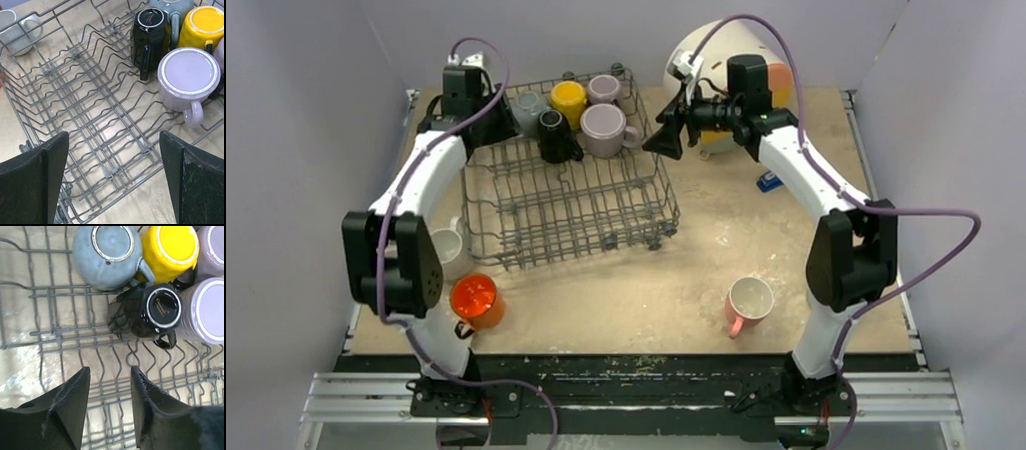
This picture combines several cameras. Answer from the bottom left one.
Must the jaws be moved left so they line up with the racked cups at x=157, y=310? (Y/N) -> N.
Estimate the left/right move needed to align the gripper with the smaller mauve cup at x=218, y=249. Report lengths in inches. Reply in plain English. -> Centering the tool tip on the smaller mauve cup at x=218, y=249 calls for a sideways translation of 6.3 in to the right.
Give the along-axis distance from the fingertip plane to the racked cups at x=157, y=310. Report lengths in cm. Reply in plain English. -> The fingertips would draw level with the racked cups at x=157, y=310 after a forward move of 8.7 cm.
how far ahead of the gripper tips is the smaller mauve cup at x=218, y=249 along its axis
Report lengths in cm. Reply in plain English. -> The approach depth from the fingertips to the smaller mauve cup at x=218, y=249 is about 20.4 cm.
